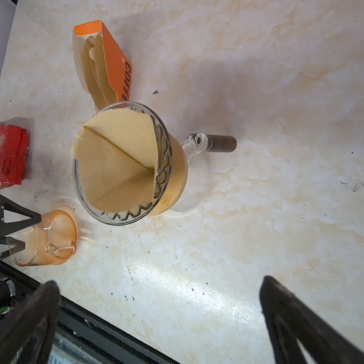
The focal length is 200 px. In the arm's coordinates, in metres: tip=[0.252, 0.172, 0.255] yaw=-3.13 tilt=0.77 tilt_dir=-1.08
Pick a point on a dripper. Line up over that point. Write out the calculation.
Dripper: pixel (128, 217)
Spot straight below the gripper: (221, 237)
Gap right in the picture: about -0.055 m
Gap up in the picture: about 0.031 m
Picture right, in the arm's axes = (cos(yaw), sin(yaw)) = (cos(-3.13), sin(-3.13)) = (-1.000, -0.012)
Picture up, in the arm's axes = (-sin(yaw), cos(yaw)) = (0.012, -1.000)
Move = gap right * picture right + gap up * picture up = -0.055 * (-1.000, -0.012) + 0.031 * (0.012, -1.000) = (0.055, -0.030) m
Target = tip + move = (0.252, 0.172) + (0.055, -0.030) = (0.307, 0.142) m
Distance to move = sqrt(0.055^2 + (-0.030)^2) = 0.063 m
Lined up before the move (within 0.02 m)? 0.063 >= 0.02, so no
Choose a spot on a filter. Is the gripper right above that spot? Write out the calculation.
Filter: pixel (116, 160)
Spot straight below the gripper: (221, 237)
Gap right in the picture: about -0.089 m
Gap up in the picture: about 0.088 m
Picture right, in the arm's axes = (cos(yaw), sin(yaw)) = (cos(-3.13), sin(-3.13)) = (-1.000, -0.012)
Picture up, in the arm's axes = (-sin(yaw), cos(yaw)) = (0.012, -1.000)
Move = gap right * picture right + gap up * picture up = -0.089 * (-1.000, -0.012) + 0.088 * (0.012, -1.000) = (0.090, -0.087) m
Target = tip + move = (0.252, 0.172) + (0.090, -0.087) = (0.342, 0.085) m
Distance to move = sqrt(0.090^2 + (-0.087)^2) = 0.125 m
Lined up (within 0.02 m)? 0.125 >= 0.02, so no
